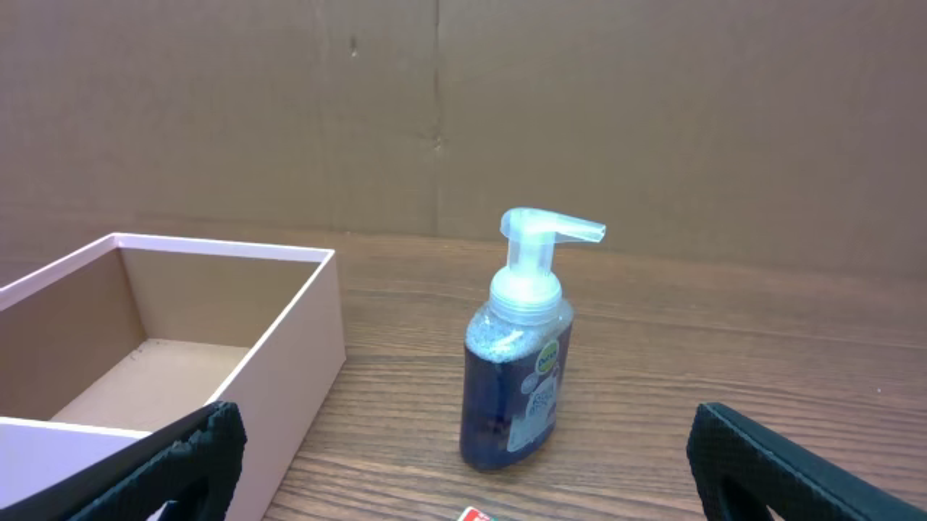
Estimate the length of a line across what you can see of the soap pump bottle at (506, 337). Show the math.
True size ≈ 6.3 cm
Edges: (468, 328), (566, 353)
Apparent size = sqrt((566 - 468)^2 + (353 - 328)^2) = 101 px
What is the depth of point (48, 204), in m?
0.697
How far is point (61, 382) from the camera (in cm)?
33.4
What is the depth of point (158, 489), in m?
0.072
